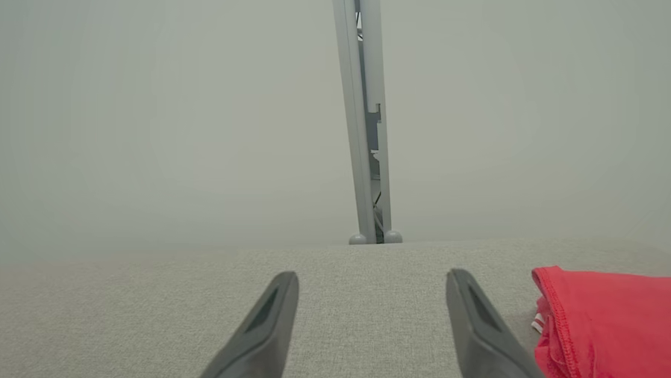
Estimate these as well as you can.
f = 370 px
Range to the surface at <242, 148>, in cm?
78.4 cm.

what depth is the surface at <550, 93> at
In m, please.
0.668 m.

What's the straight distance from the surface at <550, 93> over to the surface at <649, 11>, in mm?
191 mm.

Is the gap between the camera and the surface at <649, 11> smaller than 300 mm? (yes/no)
No.

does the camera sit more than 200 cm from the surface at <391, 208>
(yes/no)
No.

